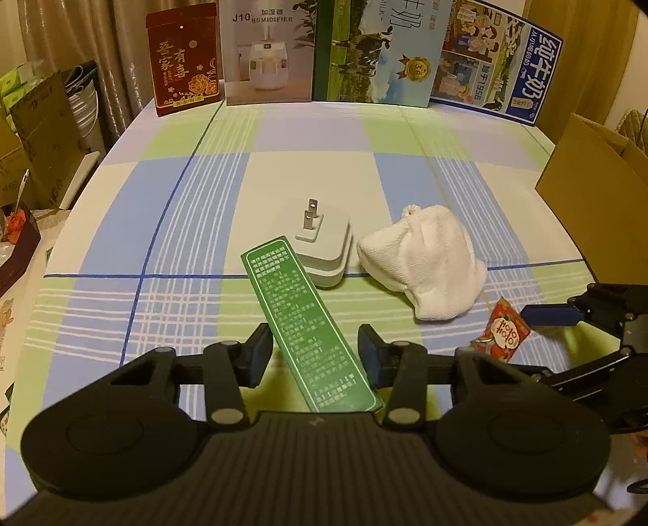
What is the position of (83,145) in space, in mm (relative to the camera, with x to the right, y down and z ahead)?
(-946, -449, 897)

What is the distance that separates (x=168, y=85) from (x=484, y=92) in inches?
21.45

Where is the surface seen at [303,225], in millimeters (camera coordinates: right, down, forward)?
(-9, -22, 216)

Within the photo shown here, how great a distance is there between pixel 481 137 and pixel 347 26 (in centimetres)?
26.6

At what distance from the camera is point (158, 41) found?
0.30m

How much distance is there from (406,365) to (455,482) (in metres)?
0.05

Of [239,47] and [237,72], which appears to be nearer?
[239,47]

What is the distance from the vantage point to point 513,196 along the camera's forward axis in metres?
0.32

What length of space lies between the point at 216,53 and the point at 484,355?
47.2cm

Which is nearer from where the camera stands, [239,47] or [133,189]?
[133,189]

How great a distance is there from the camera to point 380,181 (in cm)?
30.9

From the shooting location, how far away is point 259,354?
0.12 meters

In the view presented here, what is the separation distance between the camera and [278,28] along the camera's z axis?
325 millimetres

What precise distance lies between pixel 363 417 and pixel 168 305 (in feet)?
0.62

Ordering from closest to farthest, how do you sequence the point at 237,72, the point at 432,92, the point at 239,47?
the point at 239,47 < the point at 237,72 < the point at 432,92

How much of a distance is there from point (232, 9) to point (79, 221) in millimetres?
326

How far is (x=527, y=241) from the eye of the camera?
0.27 m

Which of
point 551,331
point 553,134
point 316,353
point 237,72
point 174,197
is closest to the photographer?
point 316,353

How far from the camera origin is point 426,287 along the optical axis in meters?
0.20

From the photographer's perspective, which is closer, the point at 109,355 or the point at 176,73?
the point at 109,355

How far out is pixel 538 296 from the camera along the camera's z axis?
227 mm

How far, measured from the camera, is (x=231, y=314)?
20.7cm

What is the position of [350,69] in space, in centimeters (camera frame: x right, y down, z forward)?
(5.1, -27.8, 38.8)
